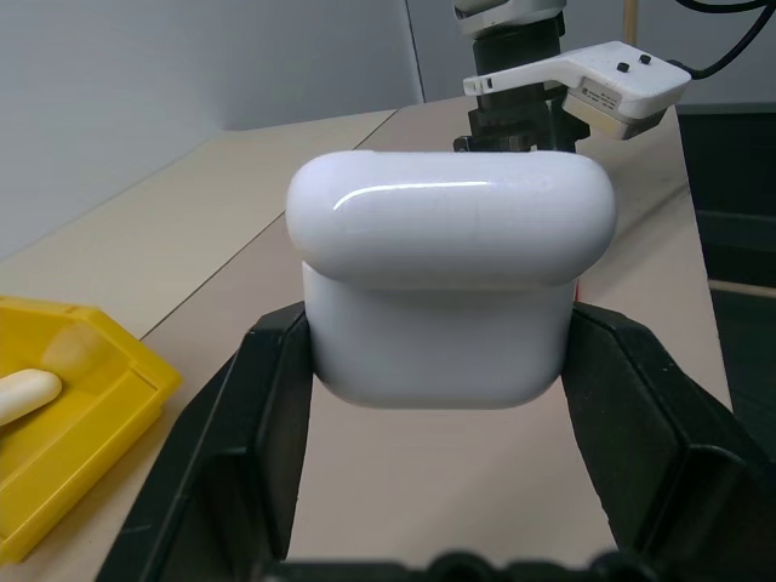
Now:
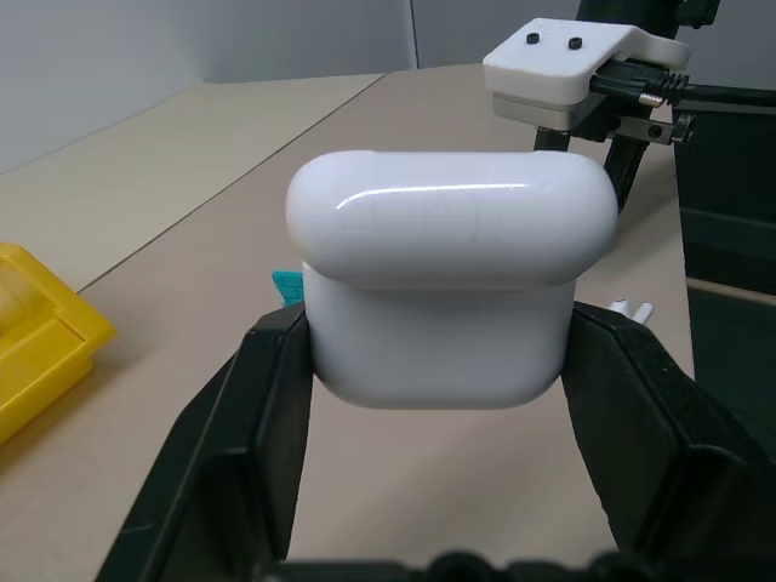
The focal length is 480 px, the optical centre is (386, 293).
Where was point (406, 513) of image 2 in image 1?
[468, 525]
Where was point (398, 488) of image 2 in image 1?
[458, 503]
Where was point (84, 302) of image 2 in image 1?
[153, 354]
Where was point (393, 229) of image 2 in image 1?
moved
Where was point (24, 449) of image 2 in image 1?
[111, 492]
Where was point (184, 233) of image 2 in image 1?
[227, 281]
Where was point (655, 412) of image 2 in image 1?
on the gripper
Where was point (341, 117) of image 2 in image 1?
hidden
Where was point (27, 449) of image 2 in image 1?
[113, 492]
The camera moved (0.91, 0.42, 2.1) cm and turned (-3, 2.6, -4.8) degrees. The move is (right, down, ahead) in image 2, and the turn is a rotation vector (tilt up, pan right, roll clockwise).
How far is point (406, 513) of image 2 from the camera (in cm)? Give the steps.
Match in image 1: (468, 525)
Lens distortion: small
With the camera's turn undone = (468, 525) rotated by (3, -2.6, 4.8) degrees = (426, 498)
Shift in x = 426 - 406 = 20 px
Pixels from centre = 426 - 386 = 40 px
Depth = (focal length · move right - pixels from centre · move ahead) / shift = (480 · 0.91 - 40 · 2.1) / 20 = (436.8 - 84) / 20 = 352.8 / 20 = 17.6 cm
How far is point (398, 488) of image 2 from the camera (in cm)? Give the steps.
Match in image 1: (458, 503)
Lens distortion: small
With the camera's turn undone = (458, 503) rotated by (3, -2.6, 4.8) degrees = (418, 477)
Shift in x = 418 - 398 = 20 px
Pixels from centre = 418 - 386 = 32 px
Depth = (focal length · move right - pixels from centre · move ahead) / shift = (480 · 0.91 - 32 · 2.1) / 20 = (436.8 - 67.2) / 20 = 369.6 / 20 = 18.5 cm
